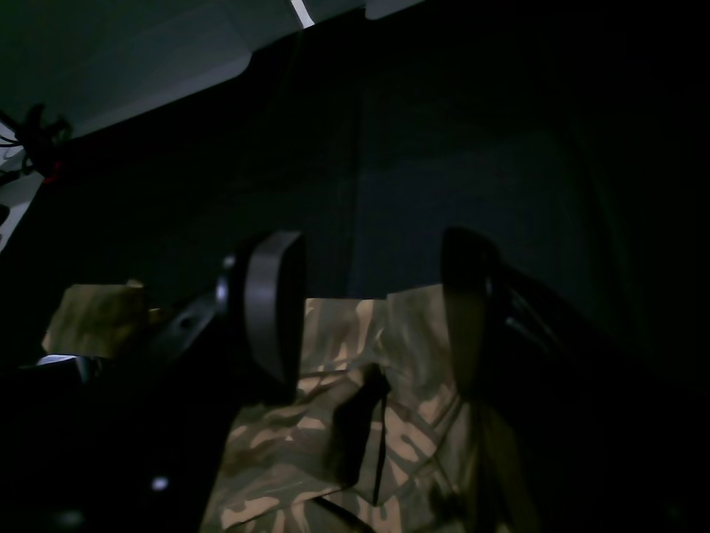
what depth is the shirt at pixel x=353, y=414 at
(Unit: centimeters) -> It's about 29.4 centimeters away.
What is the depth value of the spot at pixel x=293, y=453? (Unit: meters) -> Its depth is about 0.291 meters.
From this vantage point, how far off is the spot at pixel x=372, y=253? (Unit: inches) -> About 15.1 inches from the camera.
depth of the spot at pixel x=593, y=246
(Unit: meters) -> Close to 0.310 meters.
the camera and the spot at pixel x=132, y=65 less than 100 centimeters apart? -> yep
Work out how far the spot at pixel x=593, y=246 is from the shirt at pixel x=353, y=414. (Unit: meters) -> I'd say 0.225 meters.
